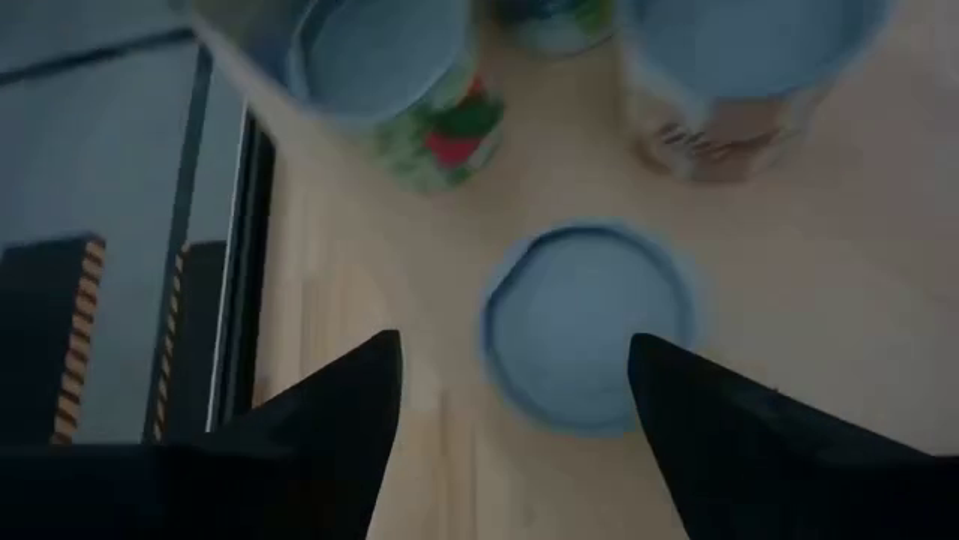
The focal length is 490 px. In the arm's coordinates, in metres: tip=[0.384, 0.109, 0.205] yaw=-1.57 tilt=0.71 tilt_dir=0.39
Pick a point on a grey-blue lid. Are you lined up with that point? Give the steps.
Grey-blue lid: at (591, 287)
Spot straight below the gripper: (555, 374)
Error right in the picture ≈ 0.012 m
Error up in the picture ≈ 0.026 m
Picture right, in the arm's axes = (cos(yaw), sin(yaw)) = (cos(-1.57), sin(-1.57)) = (0.001, -1.000)
Picture up, in the arm's axes = (-sin(yaw), cos(yaw)) = (1.000, 0.001)
Move = error right * picture right + error up * picture up = 0.012 * (0.001, -1.000) + 0.026 * (1.000, 0.001) = (0.026, -0.012) m
New position = tip + move = (0.384, 0.109) + (0.026, -0.012) = (0.410, 0.097) m
Length of the move = sqrt(0.026^2 + (-0.012)^2) = 0.029 m
Lined up (within 0.02 m)? 0.029 >= 0.02, so no
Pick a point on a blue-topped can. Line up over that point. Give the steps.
Blue-topped can: at (558, 27)
Spot straight below the gripper: (555, 374)
Error right in the picture ≈ 0.006 m
Error up in the picture ≈ 0.130 m
Picture right, in the arm's axes = (cos(yaw), sin(yaw)) = (cos(-1.57), sin(-1.57)) = (0.001, -1.000)
Picture up, in the arm's axes = (-sin(yaw), cos(yaw)) = (1.000, 0.001)
Move = error right * picture right + error up * picture up = 0.006 * (0.001, -1.000) + 0.130 * (1.000, 0.001) = (0.130, -0.006) m
New position = tip + move = (0.384, 0.109) + (0.130, -0.006) = (0.514, 0.103) m
Length of the move = sqrt(0.130^2 + (-0.006)^2) = 0.130 m
Lined up already (within 0.02 m)? 0.130 >= 0.02, so no
